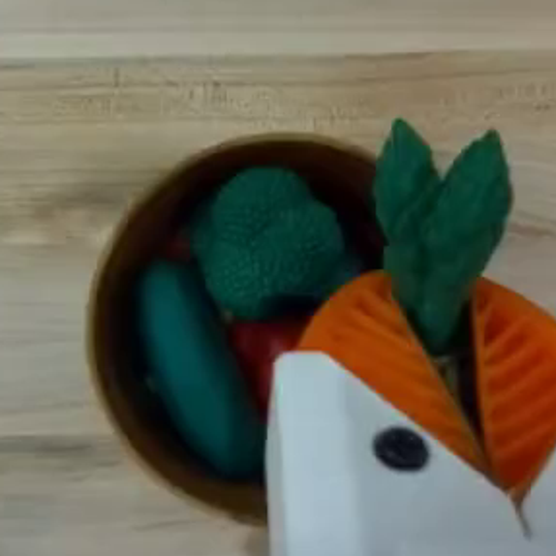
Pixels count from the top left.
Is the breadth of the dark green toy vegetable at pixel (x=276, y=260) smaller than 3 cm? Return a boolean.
False
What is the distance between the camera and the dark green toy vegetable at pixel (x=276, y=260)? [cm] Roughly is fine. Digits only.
28
